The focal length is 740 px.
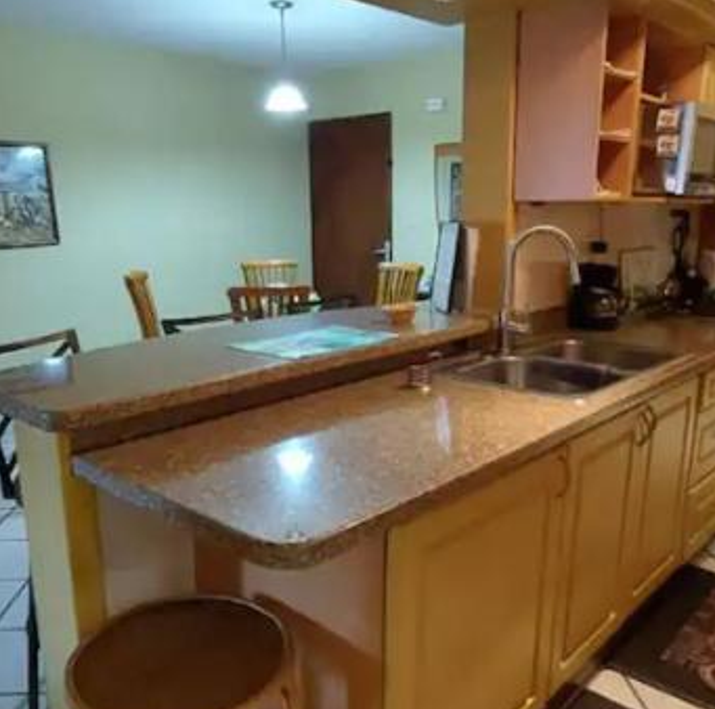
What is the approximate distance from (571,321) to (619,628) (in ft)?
3.68

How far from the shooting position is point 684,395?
228cm

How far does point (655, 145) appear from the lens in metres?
2.65

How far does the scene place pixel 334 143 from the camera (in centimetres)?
593

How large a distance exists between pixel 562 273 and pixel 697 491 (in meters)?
0.95

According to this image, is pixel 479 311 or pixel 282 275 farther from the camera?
pixel 282 275

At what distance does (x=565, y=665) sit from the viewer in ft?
6.11

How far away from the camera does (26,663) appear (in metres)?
2.13

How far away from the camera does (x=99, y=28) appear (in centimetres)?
436

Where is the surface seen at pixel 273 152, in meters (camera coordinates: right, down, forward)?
(-0.66, -1.59, 5.87)

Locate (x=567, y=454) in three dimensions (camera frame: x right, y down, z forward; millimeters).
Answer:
(478, 230, 1679)

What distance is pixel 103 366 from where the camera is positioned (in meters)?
1.78

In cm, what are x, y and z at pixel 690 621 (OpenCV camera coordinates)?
(109, 87, 238)

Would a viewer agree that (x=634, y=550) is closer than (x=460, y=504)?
No

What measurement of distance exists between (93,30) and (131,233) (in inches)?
48.8

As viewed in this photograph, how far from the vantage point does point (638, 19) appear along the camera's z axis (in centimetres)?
248

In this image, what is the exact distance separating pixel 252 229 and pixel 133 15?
1.95 m

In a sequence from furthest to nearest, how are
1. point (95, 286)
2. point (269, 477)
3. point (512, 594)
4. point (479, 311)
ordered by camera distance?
point (95, 286) → point (479, 311) → point (512, 594) → point (269, 477)

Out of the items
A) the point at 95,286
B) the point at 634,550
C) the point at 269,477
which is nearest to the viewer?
the point at 269,477

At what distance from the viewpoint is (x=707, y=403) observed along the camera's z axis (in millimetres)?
2477

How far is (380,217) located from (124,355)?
404cm

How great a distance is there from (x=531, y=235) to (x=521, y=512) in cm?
121

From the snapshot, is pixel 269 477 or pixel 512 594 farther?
pixel 512 594
